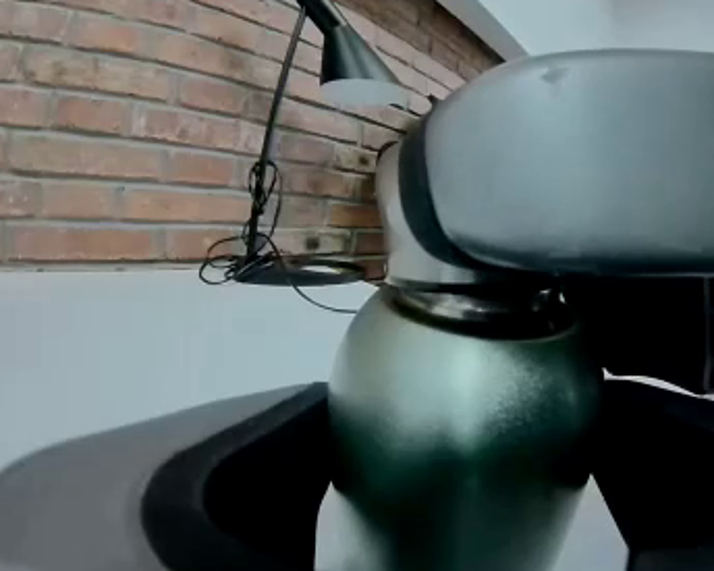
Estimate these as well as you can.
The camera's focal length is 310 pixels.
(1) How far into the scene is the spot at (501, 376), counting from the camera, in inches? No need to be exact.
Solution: 3 in
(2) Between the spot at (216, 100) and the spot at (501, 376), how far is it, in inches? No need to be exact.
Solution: 23 in
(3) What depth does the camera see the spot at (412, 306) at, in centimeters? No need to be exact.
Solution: 9 cm
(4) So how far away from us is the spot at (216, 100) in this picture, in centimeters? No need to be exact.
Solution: 48 cm
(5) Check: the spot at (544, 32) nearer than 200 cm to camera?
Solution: yes
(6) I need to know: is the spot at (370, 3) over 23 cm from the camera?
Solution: yes
